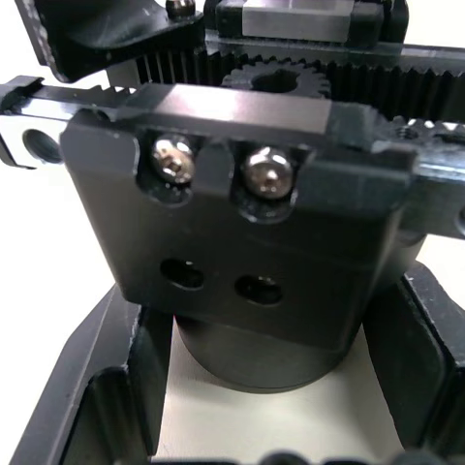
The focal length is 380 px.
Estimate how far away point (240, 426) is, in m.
0.082
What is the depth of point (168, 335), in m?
0.077
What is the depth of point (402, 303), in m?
0.066
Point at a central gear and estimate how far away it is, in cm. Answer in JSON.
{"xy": [287, 77], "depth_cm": 6.1}
